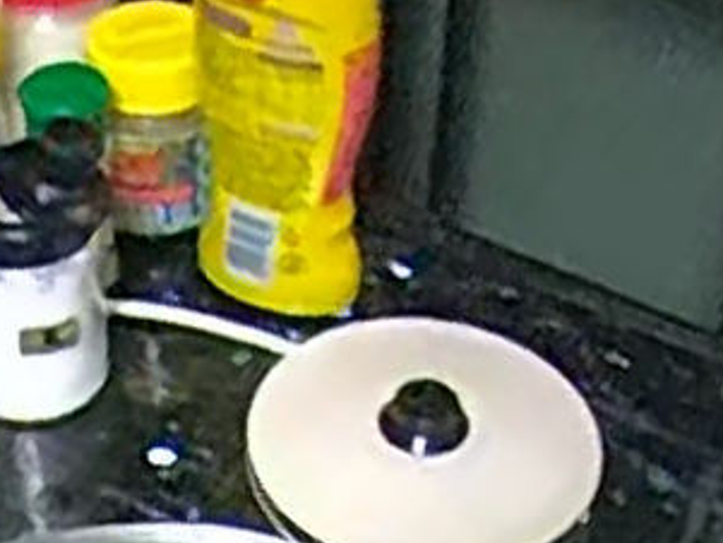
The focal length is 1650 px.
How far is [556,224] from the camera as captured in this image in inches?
46.16

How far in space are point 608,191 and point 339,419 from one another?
1.441ft

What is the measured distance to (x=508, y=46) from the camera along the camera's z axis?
102.5 centimetres

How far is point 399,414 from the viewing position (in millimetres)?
674

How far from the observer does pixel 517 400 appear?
689 mm

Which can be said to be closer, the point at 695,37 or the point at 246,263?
the point at 246,263

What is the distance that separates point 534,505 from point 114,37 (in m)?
0.28

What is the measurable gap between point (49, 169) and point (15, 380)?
0.10 m

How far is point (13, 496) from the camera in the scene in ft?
2.22

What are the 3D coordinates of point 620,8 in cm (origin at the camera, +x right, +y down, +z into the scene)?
(13.9, -14.2, 91.5)

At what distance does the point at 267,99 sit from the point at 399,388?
0.13 meters

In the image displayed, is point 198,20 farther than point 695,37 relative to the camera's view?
No

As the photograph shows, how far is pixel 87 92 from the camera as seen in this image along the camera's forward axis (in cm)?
71.9

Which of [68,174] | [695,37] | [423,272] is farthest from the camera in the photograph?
[695,37]

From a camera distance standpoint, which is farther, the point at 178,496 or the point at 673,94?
the point at 673,94

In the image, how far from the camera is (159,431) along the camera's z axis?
69.9 centimetres

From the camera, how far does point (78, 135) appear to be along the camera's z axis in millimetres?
636

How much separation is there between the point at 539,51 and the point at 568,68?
27 millimetres

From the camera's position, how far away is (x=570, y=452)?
0.68 m

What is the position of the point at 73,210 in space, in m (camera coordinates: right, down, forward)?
(-0.114, -0.024, 0.648)

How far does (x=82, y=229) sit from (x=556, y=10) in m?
0.41

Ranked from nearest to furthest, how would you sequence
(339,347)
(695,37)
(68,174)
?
(68,174), (339,347), (695,37)

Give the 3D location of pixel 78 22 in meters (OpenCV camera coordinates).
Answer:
(-0.131, -0.115, 0.760)
